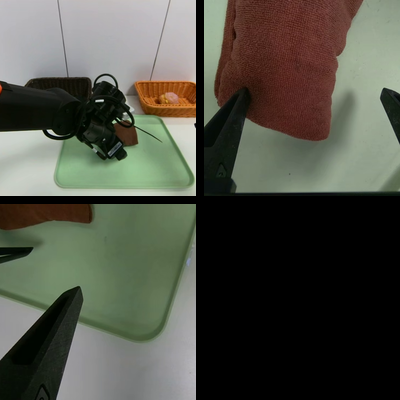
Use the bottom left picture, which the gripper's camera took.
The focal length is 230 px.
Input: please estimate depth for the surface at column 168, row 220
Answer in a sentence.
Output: The camera's distance to the surface at column 168, row 220 comes out to 28 cm.
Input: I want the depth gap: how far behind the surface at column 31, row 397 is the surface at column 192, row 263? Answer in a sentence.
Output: The surface at column 192, row 263 sits deeper in the scene than the surface at column 31, row 397, by 20 cm.
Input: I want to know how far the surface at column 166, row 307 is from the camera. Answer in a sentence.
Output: From the viewpoint of this photo, the surface at column 166, row 307 is 28 cm away.
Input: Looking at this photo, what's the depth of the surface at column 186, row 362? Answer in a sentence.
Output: The image puts the surface at column 186, row 362 at a depth of 28 cm.
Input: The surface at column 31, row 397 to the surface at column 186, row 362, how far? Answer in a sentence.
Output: Going straight from the surface at column 31, row 397 to the surface at column 186, row 362 covers 25 cm.
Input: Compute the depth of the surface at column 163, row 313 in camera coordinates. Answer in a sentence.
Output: The distance from the camera to the surface at column 163, row 313 is 29 cm.
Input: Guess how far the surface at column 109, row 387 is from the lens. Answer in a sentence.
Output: From where the picture was taken, the surface at column 109, row 387 is about 31 cm away.
